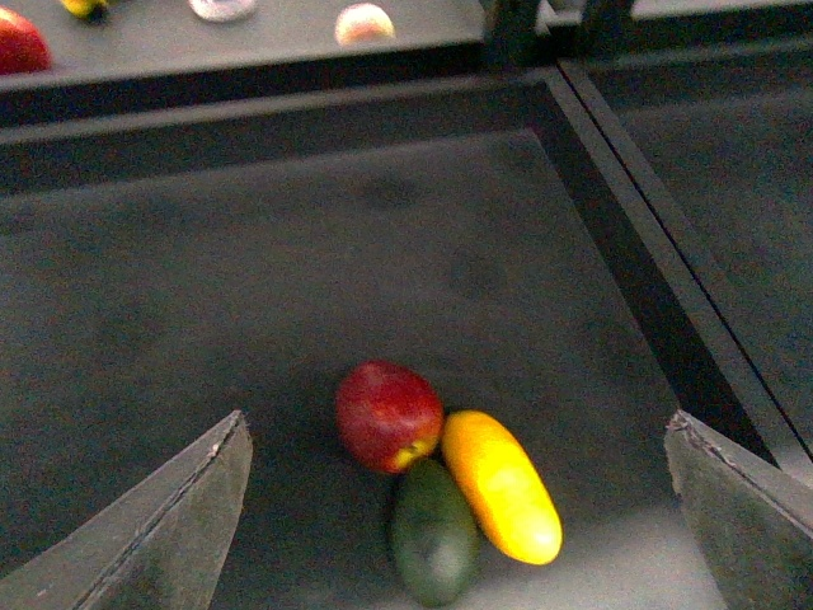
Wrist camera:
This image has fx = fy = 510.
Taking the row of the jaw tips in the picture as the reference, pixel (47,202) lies above it.
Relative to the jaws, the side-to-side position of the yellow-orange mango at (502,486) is 2.3 inches to the right.
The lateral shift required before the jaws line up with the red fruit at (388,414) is 0.9 inches to the left.
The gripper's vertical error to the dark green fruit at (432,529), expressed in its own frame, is 8.8 inches down.
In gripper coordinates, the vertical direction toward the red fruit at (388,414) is down.
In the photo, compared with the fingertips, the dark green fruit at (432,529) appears lower.
